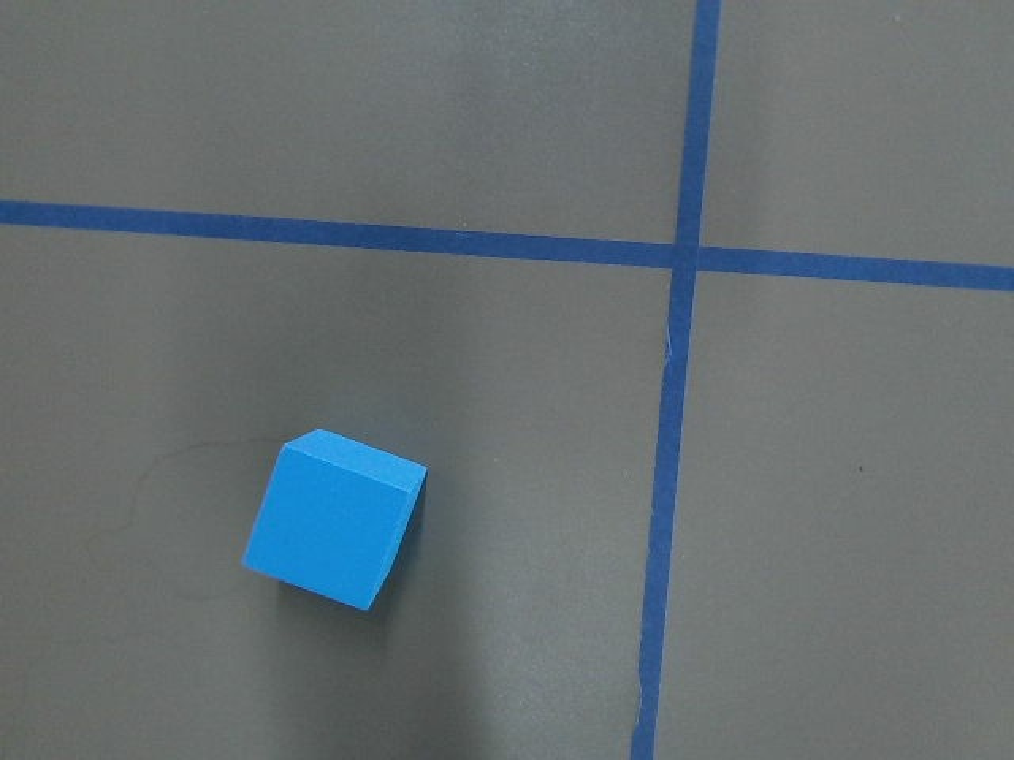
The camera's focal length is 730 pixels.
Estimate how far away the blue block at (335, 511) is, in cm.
28.9
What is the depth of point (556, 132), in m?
0.310
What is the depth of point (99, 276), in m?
0.318
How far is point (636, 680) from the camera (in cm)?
32.5
